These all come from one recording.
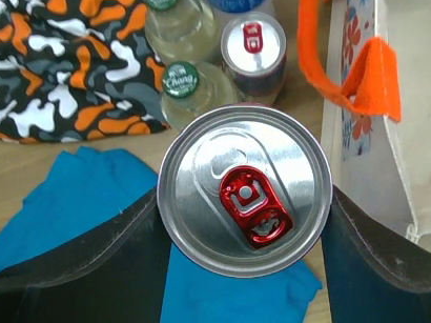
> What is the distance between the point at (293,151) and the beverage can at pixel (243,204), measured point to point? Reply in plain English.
Around 2.2 centimeters.
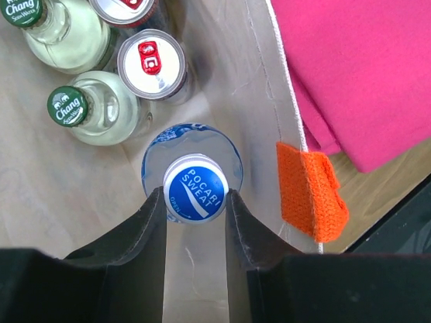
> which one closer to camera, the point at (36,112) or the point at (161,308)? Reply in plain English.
That would be the point at (161,308).
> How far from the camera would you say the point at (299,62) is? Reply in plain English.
About 31.8 centimeters from the camera.
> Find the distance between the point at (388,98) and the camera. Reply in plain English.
About 33.1 centimeters.
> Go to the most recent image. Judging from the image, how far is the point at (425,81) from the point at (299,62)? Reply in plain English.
Estimated: 14.2 centimeters.
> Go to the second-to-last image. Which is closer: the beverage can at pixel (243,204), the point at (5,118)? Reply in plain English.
That's the beverage can at pixel (243,204).
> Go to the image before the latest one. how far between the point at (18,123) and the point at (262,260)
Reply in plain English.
Somewhere around 41.3 centimeters.
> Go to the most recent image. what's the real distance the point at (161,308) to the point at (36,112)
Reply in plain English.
About 21.4 centimeters, straight-line.
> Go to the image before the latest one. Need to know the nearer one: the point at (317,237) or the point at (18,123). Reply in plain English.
The point at (317,237) is in front.
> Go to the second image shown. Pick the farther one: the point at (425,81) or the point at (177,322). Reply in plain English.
I'd go with the point at (425,81).
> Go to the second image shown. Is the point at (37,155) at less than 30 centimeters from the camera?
Yep
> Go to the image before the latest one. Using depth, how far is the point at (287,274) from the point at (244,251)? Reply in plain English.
About 30.7 centimeters.
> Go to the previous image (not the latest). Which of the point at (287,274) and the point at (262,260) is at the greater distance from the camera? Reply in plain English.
It would be the point at (287,274).
